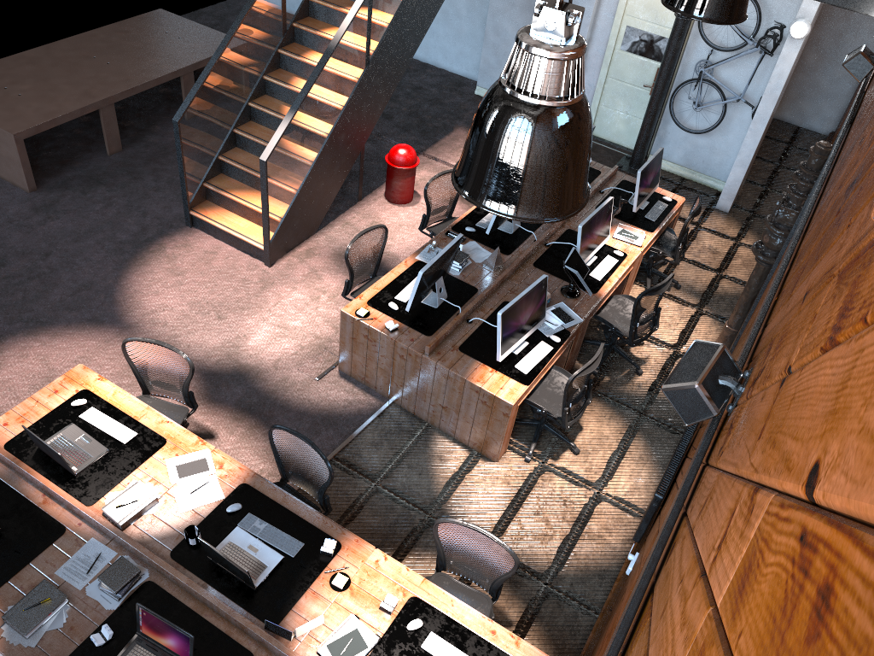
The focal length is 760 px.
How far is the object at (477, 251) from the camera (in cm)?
743.6
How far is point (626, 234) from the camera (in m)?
7.895
